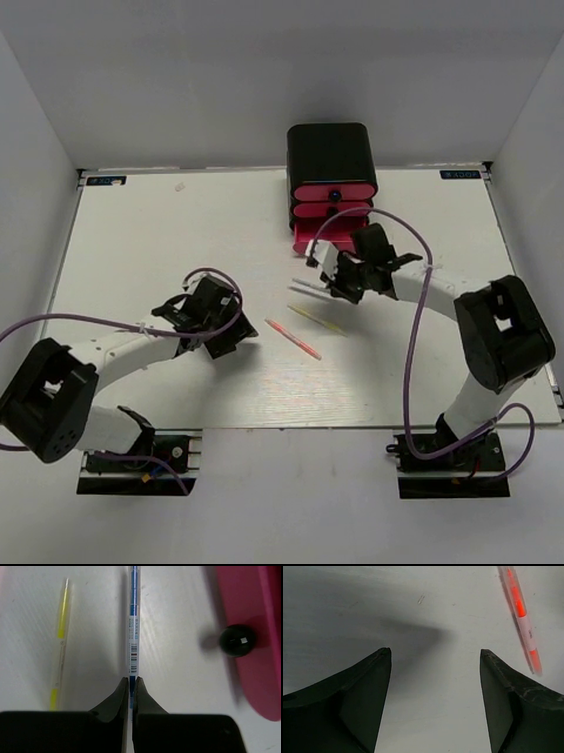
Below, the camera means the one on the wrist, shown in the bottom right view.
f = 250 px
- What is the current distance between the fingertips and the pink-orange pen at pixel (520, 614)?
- 9.4 centimeters
